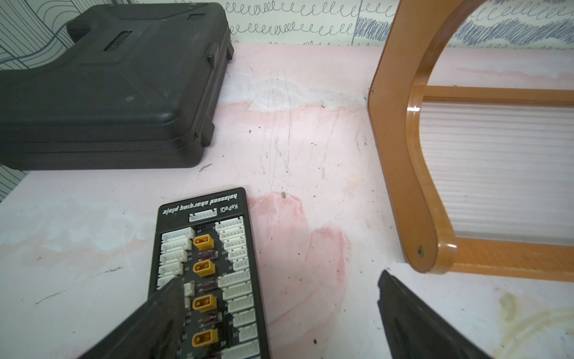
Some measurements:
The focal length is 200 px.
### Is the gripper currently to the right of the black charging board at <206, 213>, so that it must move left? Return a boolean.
True

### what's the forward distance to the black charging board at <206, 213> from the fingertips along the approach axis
Around 6.0 cm

